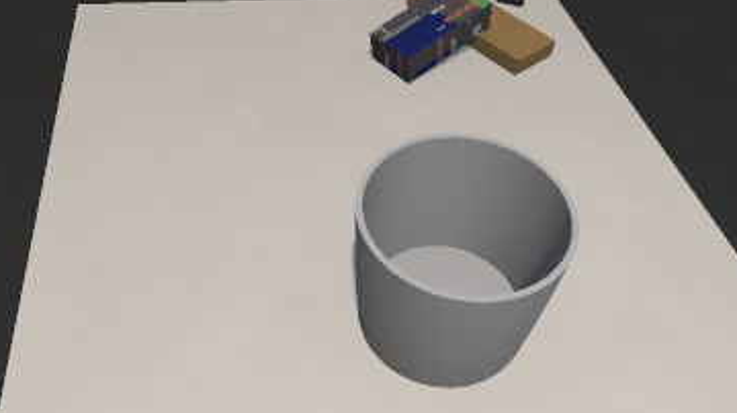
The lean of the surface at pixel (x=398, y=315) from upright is 1°.
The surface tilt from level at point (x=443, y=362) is 87°.
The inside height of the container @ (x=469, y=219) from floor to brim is 7.8 cm.
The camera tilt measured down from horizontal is 47°.
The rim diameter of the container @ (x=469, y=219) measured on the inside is 8.9 cm.
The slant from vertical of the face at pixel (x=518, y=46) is 89°.
